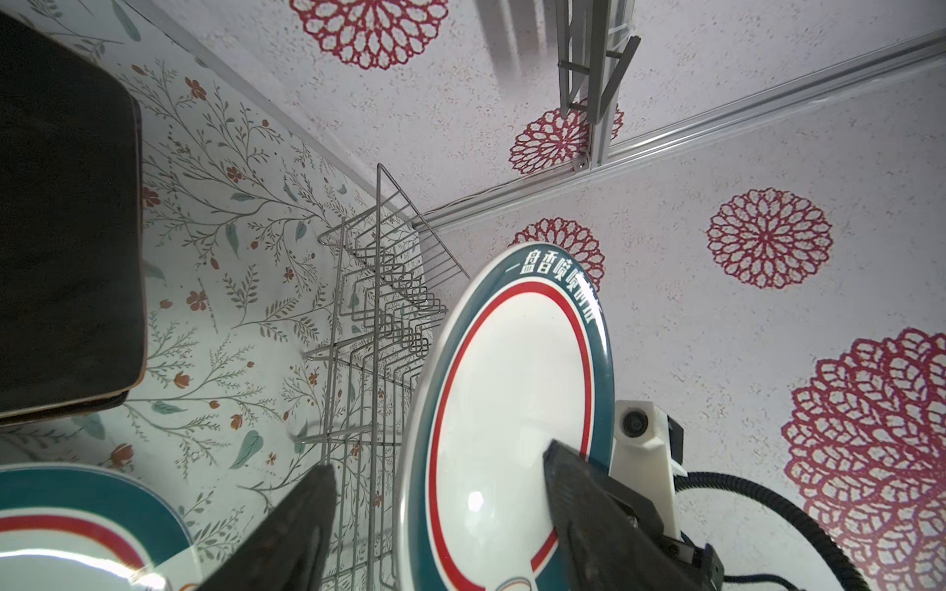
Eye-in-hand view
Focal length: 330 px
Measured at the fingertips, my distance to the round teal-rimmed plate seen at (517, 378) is 8.5 cm.
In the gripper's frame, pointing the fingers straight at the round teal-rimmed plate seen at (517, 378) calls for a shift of 3.9 cm right and 2.5 cm down.
